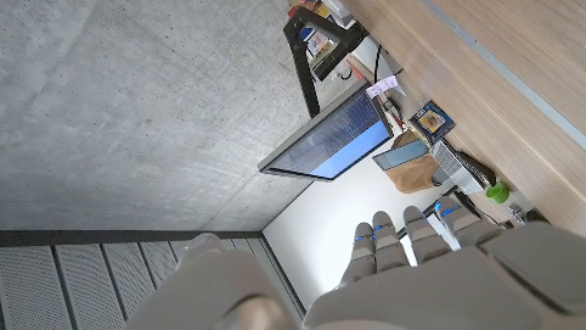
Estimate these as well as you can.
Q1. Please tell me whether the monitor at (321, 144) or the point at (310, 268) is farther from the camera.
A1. My answer is the point at (310, 268).

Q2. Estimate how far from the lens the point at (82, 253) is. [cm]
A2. Depth: 148.9 cm.

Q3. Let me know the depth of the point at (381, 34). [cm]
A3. 62.3 cm, roughly.

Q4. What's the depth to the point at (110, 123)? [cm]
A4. It's roughly 124.9 cm from the lens.

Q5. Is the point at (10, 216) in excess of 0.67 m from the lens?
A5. yes

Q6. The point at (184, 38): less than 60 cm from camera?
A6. no

